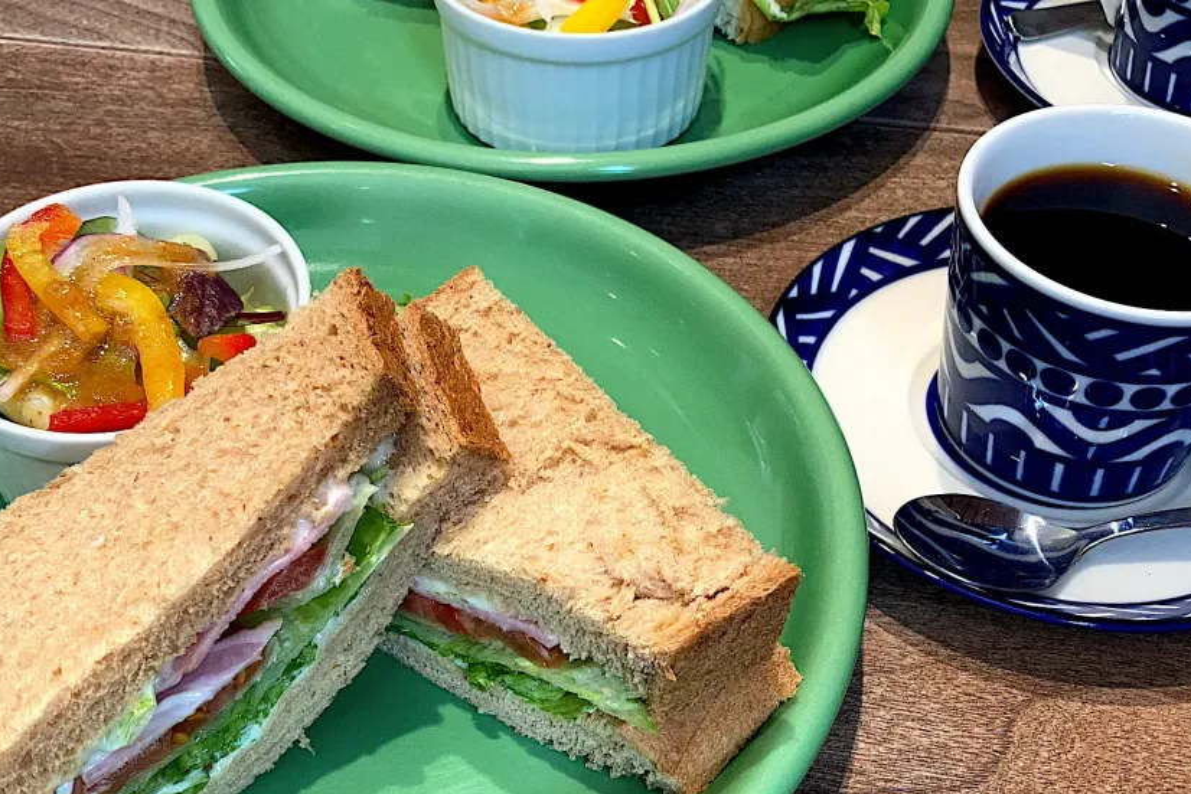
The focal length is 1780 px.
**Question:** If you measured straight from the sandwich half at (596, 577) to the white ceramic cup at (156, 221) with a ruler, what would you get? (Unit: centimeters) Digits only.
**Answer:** 14

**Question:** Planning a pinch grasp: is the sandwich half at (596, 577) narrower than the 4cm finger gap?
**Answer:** no

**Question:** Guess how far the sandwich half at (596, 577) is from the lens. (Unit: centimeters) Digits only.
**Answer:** 34

